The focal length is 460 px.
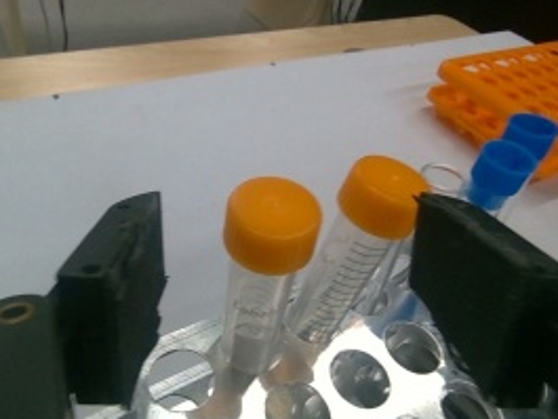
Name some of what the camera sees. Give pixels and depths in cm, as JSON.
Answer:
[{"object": "metal rack", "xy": [365, 375], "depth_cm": 13.7}]

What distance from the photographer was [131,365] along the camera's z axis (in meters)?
0.077

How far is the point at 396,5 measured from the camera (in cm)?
150.4

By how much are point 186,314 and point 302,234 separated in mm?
145

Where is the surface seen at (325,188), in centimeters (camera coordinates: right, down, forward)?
(3.1, -1.4, 32.0)

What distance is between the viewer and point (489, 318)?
0.079 metres

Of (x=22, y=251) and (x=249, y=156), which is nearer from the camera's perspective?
(x=22, y=251)

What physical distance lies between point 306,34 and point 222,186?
334 mm

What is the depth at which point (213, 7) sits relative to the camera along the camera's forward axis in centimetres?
222.2

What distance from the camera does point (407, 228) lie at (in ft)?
0.319

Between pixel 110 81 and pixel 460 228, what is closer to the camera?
pixel 460 228

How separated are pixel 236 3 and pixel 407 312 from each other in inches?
95.94

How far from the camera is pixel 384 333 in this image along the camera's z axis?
0.492 ft

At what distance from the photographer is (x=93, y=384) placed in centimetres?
7.2

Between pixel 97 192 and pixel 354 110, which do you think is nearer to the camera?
pixel 97 192

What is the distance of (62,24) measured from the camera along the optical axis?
1387 millimetres

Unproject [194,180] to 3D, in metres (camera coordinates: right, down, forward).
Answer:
(-0.055, -0.019, 0.297)
